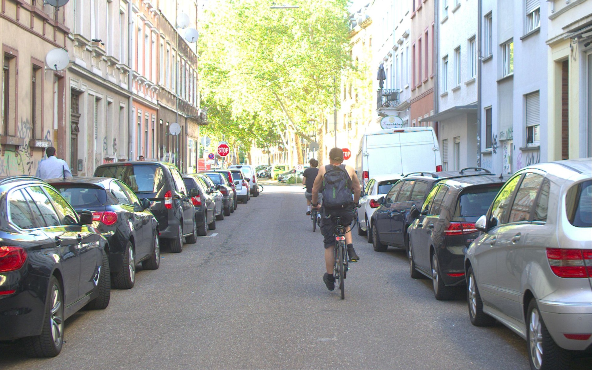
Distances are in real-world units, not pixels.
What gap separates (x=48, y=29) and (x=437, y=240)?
16638 mm

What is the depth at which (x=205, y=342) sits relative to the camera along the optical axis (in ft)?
30.2

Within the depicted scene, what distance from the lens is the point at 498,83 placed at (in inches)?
1182

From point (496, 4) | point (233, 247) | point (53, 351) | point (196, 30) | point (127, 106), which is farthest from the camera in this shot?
point (196, 30)

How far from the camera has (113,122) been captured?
3521 centimetres

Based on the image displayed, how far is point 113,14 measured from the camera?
115ft

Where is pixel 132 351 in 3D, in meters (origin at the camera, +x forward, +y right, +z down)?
(8.94, -1.37, 1.43)

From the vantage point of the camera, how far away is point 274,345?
29.7 feet

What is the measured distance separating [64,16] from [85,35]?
7.61 feet

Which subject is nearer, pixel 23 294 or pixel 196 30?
pixel 23 294

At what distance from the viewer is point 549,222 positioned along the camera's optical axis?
798 cm

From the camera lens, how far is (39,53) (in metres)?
25.3

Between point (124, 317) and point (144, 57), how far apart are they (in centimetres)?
3220

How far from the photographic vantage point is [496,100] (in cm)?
3011

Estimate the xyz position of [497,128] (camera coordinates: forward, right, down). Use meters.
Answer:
(30.67, 5.90, -1.53)

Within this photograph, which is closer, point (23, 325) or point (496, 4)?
point (23, 325)

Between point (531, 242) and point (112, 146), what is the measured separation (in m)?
28.6

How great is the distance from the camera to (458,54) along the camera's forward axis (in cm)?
3739

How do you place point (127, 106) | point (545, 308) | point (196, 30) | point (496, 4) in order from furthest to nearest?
1. point (196, 30)
2. point (127, 106)
3. point (496, 4)
4. point (545, 308)

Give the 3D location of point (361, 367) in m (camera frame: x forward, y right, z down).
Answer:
(8.16, 0.52, 1.43)

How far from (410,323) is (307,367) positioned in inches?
110

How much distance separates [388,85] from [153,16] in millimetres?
26620

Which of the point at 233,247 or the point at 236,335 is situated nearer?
the point at 236,335
